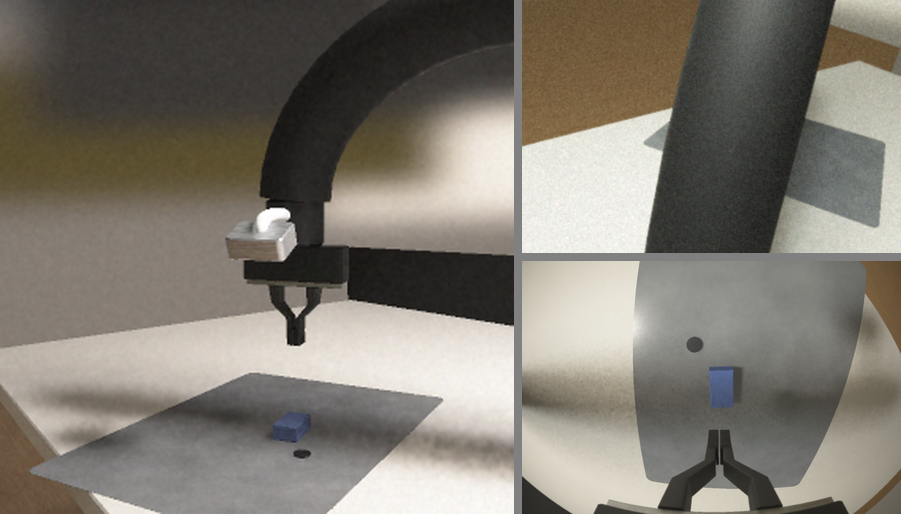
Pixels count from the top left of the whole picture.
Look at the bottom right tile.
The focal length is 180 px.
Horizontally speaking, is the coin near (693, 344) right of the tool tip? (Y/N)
N
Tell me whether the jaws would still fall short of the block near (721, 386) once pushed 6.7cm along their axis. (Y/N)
Y
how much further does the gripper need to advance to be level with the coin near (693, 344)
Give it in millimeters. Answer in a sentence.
Moving straight along its axis, the tool tip reaches the level of the coin near (693, 344) after 100mm.
